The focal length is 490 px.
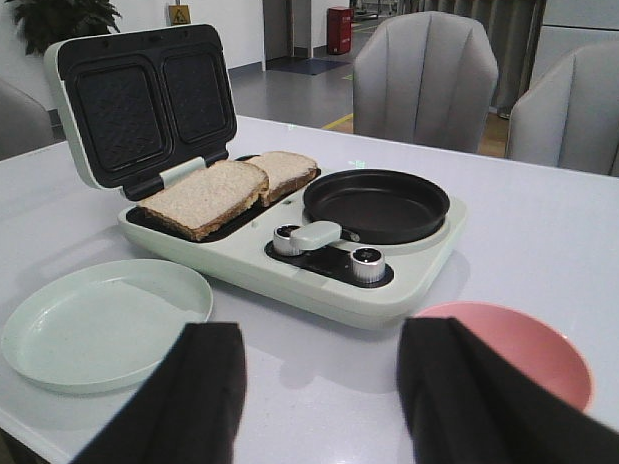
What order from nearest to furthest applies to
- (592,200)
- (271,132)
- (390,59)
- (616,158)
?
(592,200) → (271,132) → (616,158) → (390,59)

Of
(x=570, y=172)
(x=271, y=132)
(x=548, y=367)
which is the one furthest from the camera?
(x=271, y=132)

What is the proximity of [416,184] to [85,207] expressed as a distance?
470mm

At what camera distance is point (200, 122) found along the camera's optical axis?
675 millimetres

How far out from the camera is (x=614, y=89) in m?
1.15

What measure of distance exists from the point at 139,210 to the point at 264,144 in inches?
16.94

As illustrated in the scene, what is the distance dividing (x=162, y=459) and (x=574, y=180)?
0.86m

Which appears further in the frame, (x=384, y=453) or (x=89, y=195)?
(x=89, y=195)

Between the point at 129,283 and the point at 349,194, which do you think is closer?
the point at 129,283

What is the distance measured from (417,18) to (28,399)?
1.70m

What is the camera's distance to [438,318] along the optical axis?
0.11 m

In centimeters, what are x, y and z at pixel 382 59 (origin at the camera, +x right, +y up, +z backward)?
(25.5, 60.3, -171.5)

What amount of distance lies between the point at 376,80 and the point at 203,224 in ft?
4.49

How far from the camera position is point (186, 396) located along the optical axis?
85mm

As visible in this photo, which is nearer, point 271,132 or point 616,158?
point 271,132

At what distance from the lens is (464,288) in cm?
53.5

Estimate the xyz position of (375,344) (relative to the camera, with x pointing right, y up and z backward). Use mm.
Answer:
(61, -104, -458)

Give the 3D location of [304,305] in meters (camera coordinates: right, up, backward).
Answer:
(-0.005, -0.068, -0.460)

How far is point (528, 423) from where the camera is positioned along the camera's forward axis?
2.77 inches

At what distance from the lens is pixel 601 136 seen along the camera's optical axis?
117.9 cm

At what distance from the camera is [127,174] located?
22.98 inches

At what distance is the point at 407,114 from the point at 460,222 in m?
1.33

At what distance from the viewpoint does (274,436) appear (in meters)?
0.37
